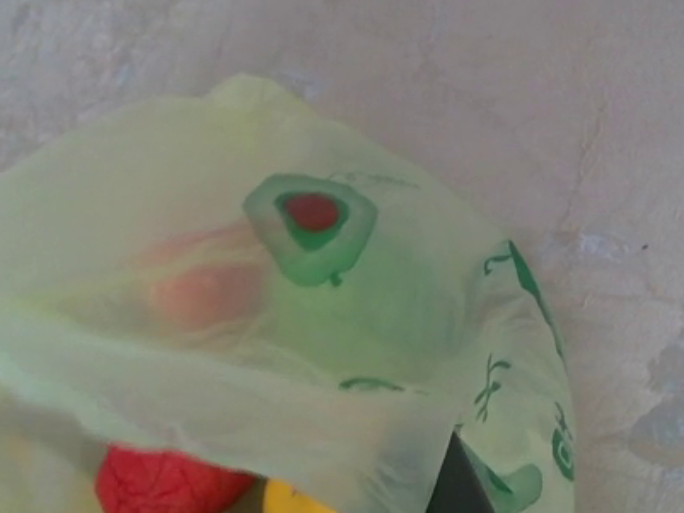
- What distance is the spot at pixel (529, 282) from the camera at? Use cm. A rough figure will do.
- approximately 27 cm
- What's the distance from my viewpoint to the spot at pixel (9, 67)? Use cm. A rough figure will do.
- approximately 43 cm
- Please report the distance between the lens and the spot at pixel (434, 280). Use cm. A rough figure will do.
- approximately 26 cm
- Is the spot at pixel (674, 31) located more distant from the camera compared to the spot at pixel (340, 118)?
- no
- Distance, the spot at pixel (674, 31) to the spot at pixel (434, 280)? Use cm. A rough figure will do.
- approximately 15 cm
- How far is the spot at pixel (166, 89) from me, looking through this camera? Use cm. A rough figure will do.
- approximately 38 cm
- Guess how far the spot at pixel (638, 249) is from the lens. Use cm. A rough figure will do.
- approximately 26 cm
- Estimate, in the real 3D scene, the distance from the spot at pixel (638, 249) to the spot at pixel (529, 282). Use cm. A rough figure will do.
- approximately 5 cm
